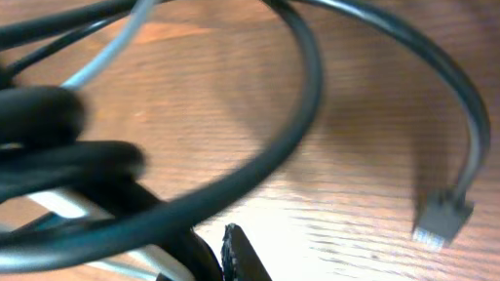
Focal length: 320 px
> How much length does the plug at 445,214 have (inches)?
0.9 in
> What's the camera depth reading for the plug at 445,214?
[1] 2.6 in [2] 1.2 in [3] 5.6 in [4] 0.5 in
3
